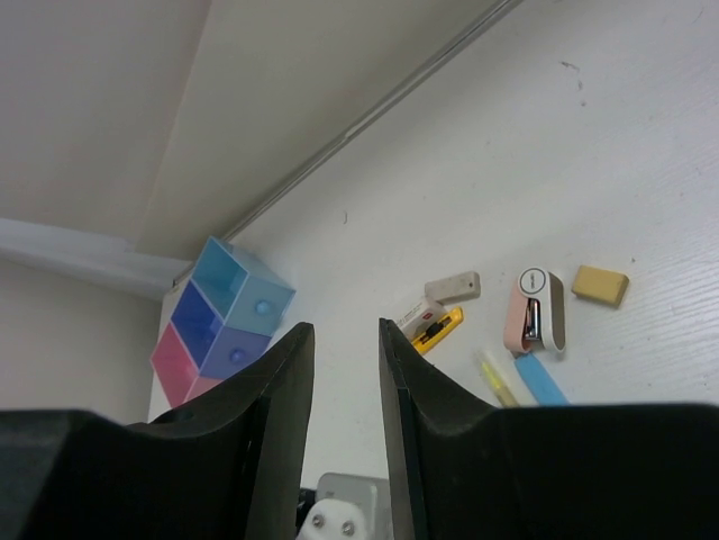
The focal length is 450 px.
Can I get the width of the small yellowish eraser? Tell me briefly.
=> The small yellowish eraser measures 0.023 meters across.
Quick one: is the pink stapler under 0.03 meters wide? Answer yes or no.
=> No.
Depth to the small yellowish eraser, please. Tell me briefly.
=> Measured from the camera, the small yellowish eraser is 0.321 meters away.
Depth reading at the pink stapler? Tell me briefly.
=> From the lens, the pink stapler is about 0.338 meters away.
